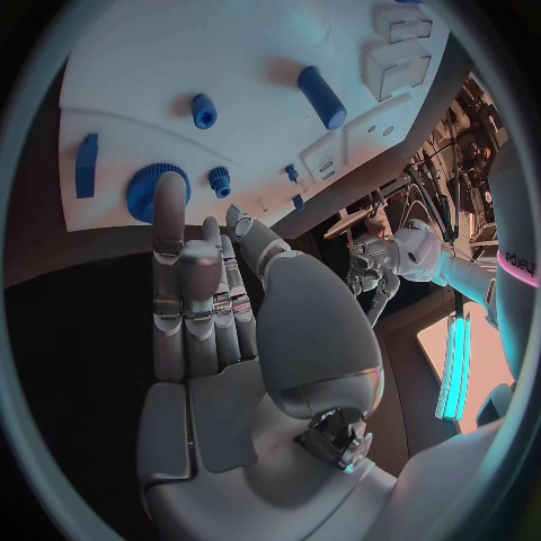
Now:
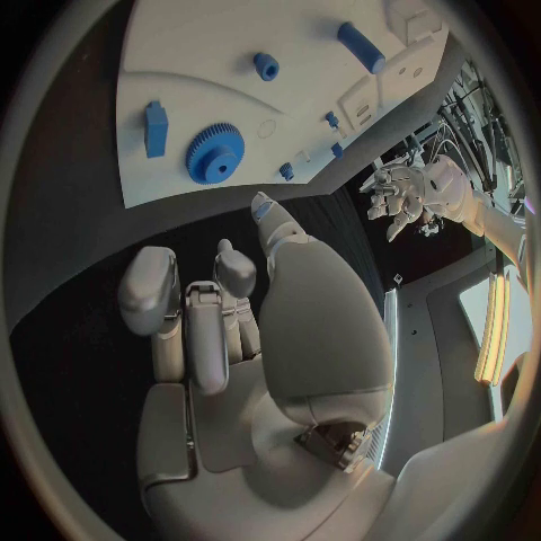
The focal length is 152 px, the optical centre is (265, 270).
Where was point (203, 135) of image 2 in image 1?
[143, 174]
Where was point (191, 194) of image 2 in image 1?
[133, 227]
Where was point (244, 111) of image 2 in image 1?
[188, 154]
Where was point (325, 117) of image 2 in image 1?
[284, 170]
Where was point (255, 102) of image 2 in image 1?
[201, 146]
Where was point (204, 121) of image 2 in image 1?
[144, 160]
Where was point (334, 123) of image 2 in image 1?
[293, 176]
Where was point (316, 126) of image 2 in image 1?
[274, 177]
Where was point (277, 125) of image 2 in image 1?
[229, 172]
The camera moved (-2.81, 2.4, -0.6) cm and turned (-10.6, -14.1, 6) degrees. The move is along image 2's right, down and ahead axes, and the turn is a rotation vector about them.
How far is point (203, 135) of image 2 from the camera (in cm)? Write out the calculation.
Same point in image 1: (143, 174)
Lens distortion: too large to triangulate
Depth by eye ~ 10.3 cm
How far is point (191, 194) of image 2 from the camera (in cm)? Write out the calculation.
Same point in image 1: (133, 227)
Lens distortion: too large to triangulate
Depth by eye ~ 17.9 cm
